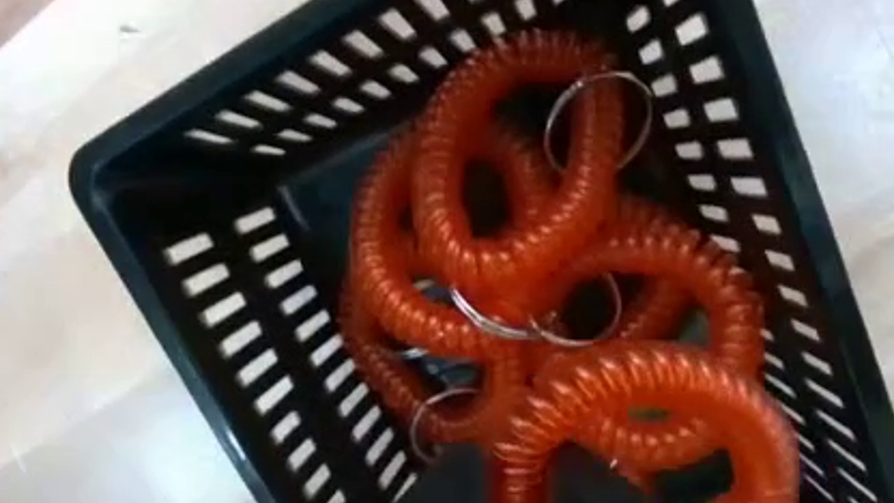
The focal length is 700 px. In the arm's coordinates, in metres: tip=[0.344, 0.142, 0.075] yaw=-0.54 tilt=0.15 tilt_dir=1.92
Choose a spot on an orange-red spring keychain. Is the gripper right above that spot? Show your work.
Orange-red spring keychain: pixel (615, 379)
Going straight down, the gripper lands at: (524, 476)
Error right in the image ≈ 0.015 m
Error up in the image ≈ 0.015 m
Image right, in the arm's axes = (cos(yaw), sin(yaw)) = (cos(-0.54), sin(-0.54)) = (0.858, -0.514)
Image up, in the arm's axes = (-sin(yaw), cos(yaw)) = (0.514, 0.858)
Move = error right × image right + error up × image up = 0.015 × (0.858, -0.514) + 0.015 × (0.514, 0.858) = (0.021, 0.005) m
Target = tip + move = (0.344, 0.142) + (0.021, 0.005) = (0.365, 0.147) m
Distance to move = √(0.021² + 0.005²) = 0.022 m
Lined up (within 0.02 m)? 0.022 ≥ 0.02, so no
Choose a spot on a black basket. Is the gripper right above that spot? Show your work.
Black basket: pixel (213, 183)
Going straight down, the gripper lands at: (524, 476)
Error right in the image ≈ -0.067 m
Error up in the image ≈ 0.045 m
Image right, in the arm's axes = (cos(yaw), sin(yaw)) = (cos(-0.54), sin(-0.54)) = (0.858, -0.514)
Image up, in the arm's axes = (-sin(yaw), cos(yaw)) = (0.514, 0.858)
Move = error right × image right + error up × image up = -0.067 × (0.858, -0.514) + 0.045 × (0.514, 0.858) = (-0.034, 0.073) m
Target = tip + move = (0.344, 0.142) + (-0.034, 0.073) = (0.310, 0.215) m
Distance to move = √((-0.034)² + 0.073²) = 0.081 m
Lined up (within 0.02 m)? 0.081 ≥ 0.02, so no
